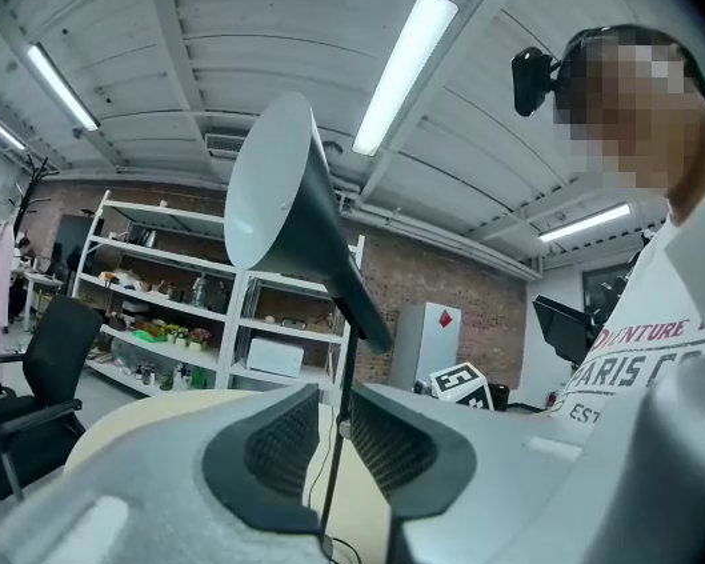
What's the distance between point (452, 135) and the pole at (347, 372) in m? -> Around 2.09 meters
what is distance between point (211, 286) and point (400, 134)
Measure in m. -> Around 2.36 meters
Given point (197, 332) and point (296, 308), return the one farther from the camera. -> Point (296, 308)
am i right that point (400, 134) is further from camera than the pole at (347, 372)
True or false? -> True
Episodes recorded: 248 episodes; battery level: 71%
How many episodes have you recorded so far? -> I have recorded 248 episodes so far.
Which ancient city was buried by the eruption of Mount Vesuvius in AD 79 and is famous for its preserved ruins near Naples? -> Pompeii
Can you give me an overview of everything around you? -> I'm in a workshop-like room with a brick wall, a white ceiling and long strip lights. A dark lamp with a wide cone-shaped shade is right in front of my gripper, above a pale table. Behind it are white shelves full of assorted items, with a black office chair on the left and a person in a white printed shirt on the right.
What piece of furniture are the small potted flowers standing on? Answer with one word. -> Shelf
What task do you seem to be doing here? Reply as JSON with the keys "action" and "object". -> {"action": "grasping or adjusting", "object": "desk lamp"}
